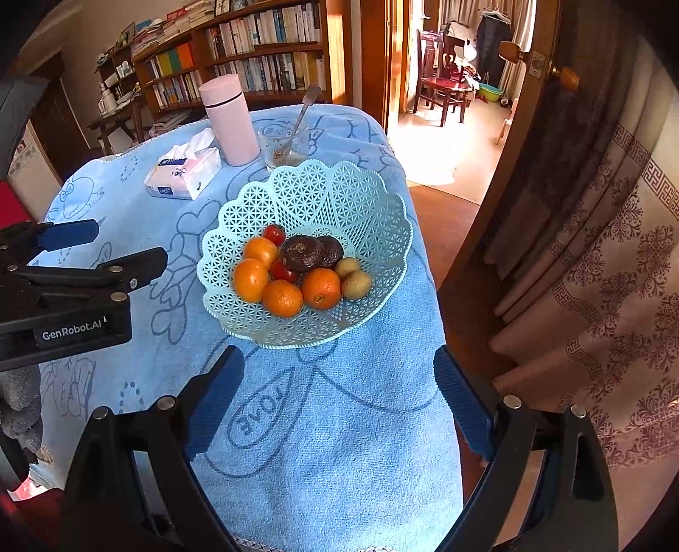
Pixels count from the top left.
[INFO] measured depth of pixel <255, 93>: 107.7 cm
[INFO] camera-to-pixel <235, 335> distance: 19.8 cm
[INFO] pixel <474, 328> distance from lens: 89.6 cm
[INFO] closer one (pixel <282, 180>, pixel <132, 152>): Pixel <282, 180>
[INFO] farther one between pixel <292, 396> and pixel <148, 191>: Pixel <148, 191>
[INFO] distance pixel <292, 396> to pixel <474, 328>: 89.5 cm
